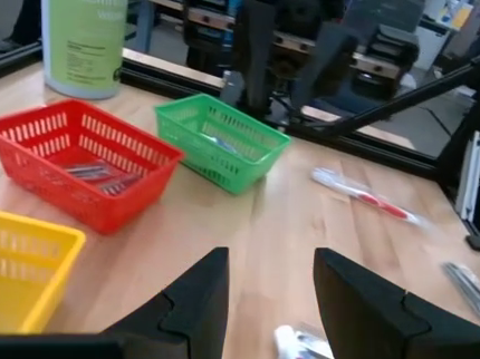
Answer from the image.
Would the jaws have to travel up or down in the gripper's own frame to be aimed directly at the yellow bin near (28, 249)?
Go down.
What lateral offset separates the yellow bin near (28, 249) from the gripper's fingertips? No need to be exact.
Close to 16 cm left.
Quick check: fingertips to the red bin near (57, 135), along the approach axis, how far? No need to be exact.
30 cm in the pointing direction.
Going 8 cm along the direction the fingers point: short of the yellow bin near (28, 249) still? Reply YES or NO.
YES
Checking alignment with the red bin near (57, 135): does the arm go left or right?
Left, judging by the image.
